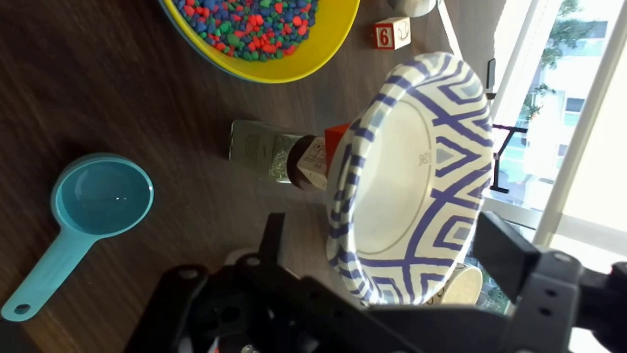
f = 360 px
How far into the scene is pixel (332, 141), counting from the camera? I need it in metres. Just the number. 0.211
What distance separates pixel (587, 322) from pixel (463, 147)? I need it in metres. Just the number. 0.138
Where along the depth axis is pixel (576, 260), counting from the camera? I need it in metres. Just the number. 0.117
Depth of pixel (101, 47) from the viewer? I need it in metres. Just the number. 0.252
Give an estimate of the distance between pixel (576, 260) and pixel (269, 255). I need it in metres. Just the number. 0.100
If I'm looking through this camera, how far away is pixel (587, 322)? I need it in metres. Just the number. 0.115
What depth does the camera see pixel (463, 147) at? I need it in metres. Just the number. 0.236
